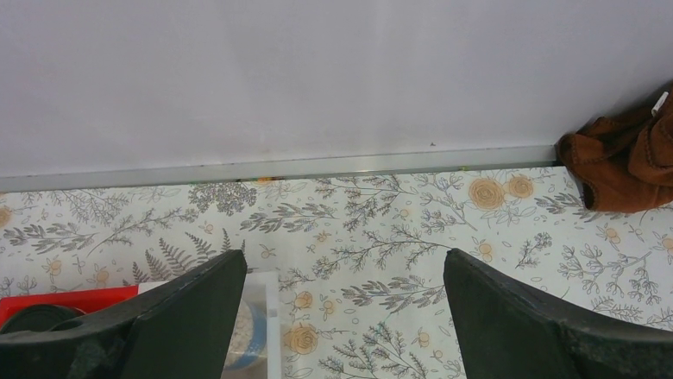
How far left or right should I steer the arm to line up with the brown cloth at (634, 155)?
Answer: right 292 millimetres
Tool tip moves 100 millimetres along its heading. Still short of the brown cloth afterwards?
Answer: yes
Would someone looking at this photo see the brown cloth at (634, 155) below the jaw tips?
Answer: no
